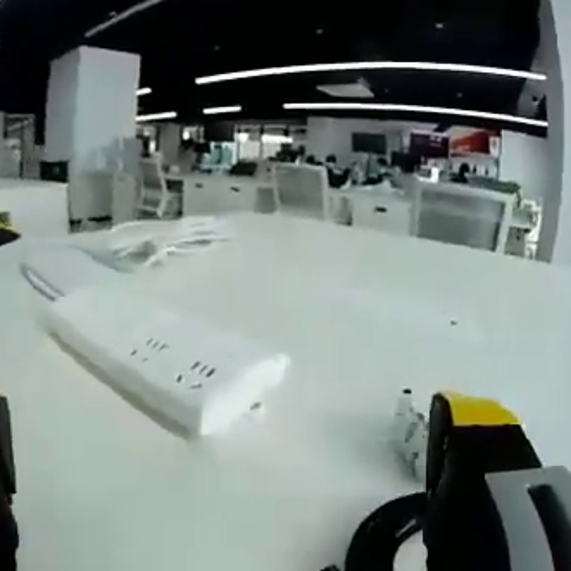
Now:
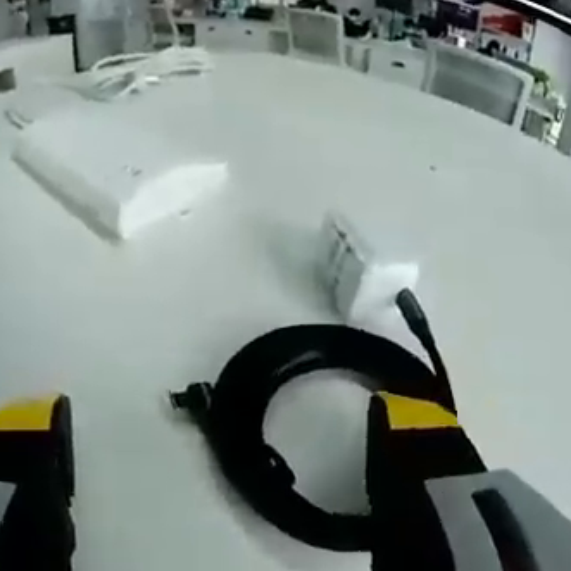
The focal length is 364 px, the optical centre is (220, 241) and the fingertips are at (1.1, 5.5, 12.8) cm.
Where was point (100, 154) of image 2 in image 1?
[159, 348]
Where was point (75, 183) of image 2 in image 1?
[142, 385]
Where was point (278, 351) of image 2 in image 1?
[388, 524]
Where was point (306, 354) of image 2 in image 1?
[411, 520]
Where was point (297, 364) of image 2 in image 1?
[407, 529]
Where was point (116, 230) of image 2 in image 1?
[194, 429]
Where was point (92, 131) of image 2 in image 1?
[137, 317]
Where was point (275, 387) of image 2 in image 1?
[395, 550]
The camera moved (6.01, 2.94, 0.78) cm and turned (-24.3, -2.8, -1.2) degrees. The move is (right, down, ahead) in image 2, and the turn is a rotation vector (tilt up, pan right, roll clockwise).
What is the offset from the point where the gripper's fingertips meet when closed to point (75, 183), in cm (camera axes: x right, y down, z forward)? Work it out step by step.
Same point in image 1: (142, 385)
Lens distortion: large, but it mostly cancels out here
With the camera's turn undone = (142, 385) rotated by (24.3, 2.8, 1.2) degrees = (164, 222)
Shift in x = 164 − 75 = 89 px
Pixels from centre = 164 − 220 = -56 px
Depth = (focal length × move right − pixels from centre × move ahead) ÷ shift = (364 × 6.01 − (-56) × 0.78) ÷ 89 = (2187.64 − (-43.68)) ÷ 89 = 2231.32 ÷ 89 = 25.1 cm
Right of the camera ≈ -10.7 cm
Down from the camera ≈ -4.2 cm
From the fingertips = (right, down, depth) − fingertips = (-10.7, -4.2, 25.1) − (1.1, 5.5, 12.8) = (-11.8, -9.7, 12.3) cm
If I closed now, would that point be between the fingertips? no
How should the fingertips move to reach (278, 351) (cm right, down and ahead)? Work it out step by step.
Same point in image 1: (388, 524)
Lens distortion: too large to triangulate
Depth by eye ≈ 14.2 cm
Right of the camera ≈ 2.4 cm
Down from the camera ≈ 4.5 cm
From the fingertips = (right, down, depth) − fingertips = (2.4, 4.5, 14.2) − (1.1, 5.5, 12.8) = (1.3, -1.0, 1.4) cm
If I closed now, would that point be between the fingertips? maybe
